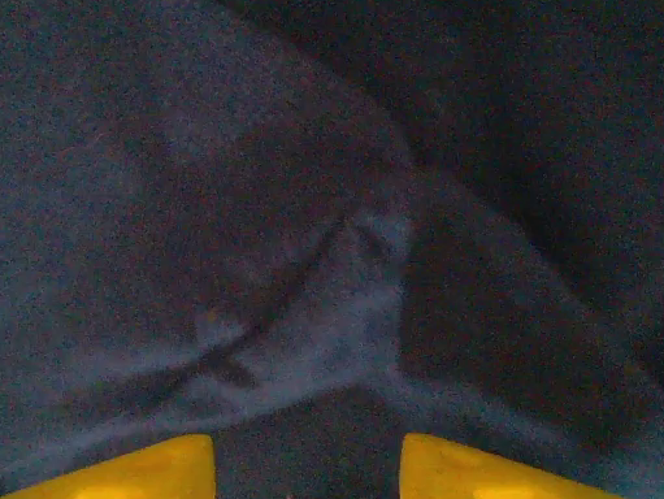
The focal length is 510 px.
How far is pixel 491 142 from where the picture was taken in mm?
85

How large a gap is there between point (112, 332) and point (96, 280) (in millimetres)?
13

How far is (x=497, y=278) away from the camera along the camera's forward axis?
3.72 inches

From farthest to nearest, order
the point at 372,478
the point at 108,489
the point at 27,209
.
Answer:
the point at 372,478 > the point at 27,209 > the point at 108,489

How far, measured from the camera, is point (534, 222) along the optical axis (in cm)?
9.0

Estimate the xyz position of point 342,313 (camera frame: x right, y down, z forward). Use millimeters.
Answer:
(2, 13, 101)

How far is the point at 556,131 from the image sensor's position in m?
0.083

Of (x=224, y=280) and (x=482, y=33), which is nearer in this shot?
(x=482, y=33)

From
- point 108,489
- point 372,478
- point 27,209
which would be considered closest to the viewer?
point 108,489

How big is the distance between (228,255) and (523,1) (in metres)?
0.064

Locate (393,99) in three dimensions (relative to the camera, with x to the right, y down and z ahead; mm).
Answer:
(10, -24, 83)

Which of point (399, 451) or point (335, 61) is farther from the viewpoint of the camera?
point (399, 451)

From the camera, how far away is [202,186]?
0.300 ft

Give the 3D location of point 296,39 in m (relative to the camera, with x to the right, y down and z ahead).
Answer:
(-0.006, -0.033, 0.080)

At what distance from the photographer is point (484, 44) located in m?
0.079

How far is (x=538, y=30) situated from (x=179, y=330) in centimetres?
8.5

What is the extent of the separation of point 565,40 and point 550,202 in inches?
0.99

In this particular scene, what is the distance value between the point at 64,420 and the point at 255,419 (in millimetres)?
49

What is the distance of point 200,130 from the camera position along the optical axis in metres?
0.087

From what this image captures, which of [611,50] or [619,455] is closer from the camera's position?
[611,50]

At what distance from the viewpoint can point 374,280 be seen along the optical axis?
97mm

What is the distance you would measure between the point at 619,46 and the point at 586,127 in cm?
1.2

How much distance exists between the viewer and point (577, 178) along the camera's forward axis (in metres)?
0.086
